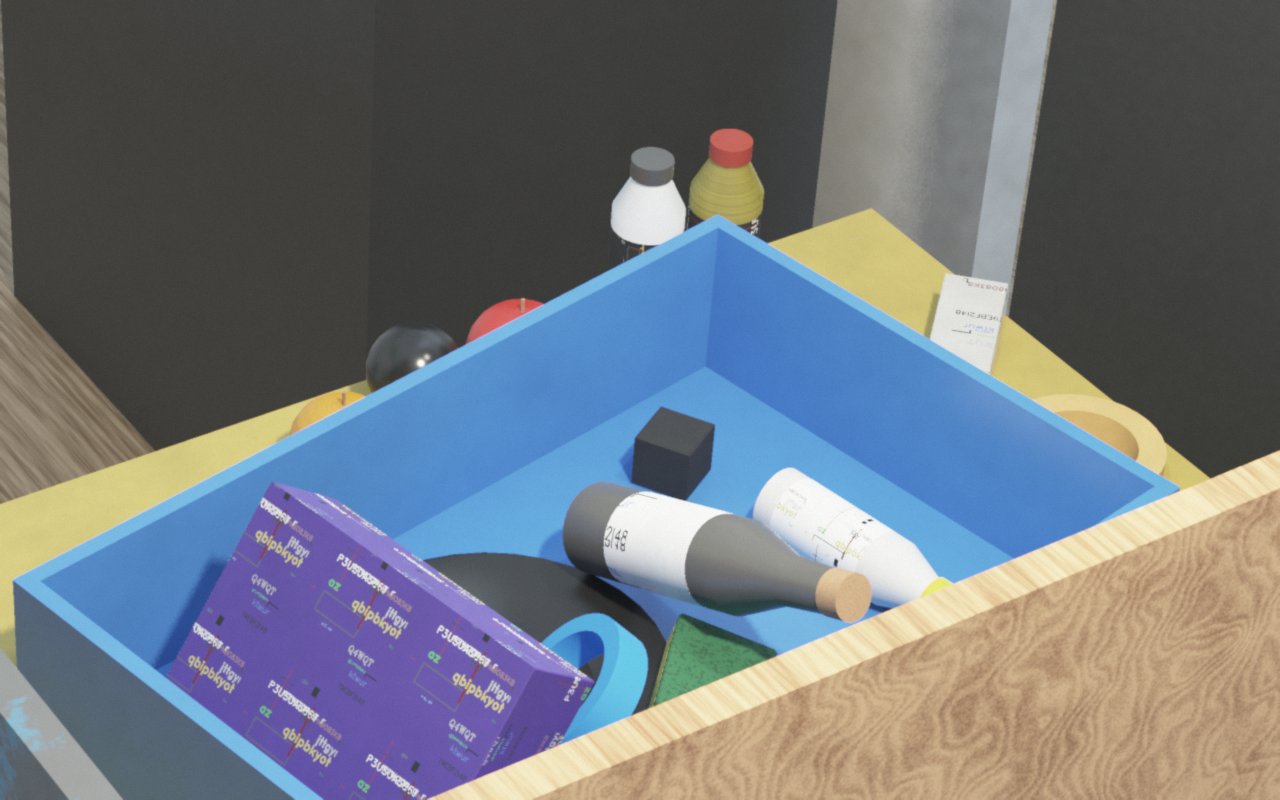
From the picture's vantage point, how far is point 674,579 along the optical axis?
2224 mm

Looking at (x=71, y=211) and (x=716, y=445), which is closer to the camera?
(x=716, y=445)

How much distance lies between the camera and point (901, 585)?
2309 millimetres

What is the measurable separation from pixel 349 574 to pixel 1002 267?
1.66 m

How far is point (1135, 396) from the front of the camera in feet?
9.20

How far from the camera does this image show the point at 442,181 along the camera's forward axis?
3316 mm

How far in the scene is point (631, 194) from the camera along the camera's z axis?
251.4cm

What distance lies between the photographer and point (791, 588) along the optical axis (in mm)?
2165

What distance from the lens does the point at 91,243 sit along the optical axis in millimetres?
3855

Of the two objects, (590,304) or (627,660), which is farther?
(590,304)

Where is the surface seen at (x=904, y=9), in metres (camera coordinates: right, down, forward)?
(0.260, -0.384, 3.576)

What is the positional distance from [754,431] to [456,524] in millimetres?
232

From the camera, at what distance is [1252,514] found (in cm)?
156.6

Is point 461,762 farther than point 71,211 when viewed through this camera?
No

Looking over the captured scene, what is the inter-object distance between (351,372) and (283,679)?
4.381 ft

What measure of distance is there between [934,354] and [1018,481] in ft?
0.33

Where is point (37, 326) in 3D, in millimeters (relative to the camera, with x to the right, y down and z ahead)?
(-672, -82, 4053)
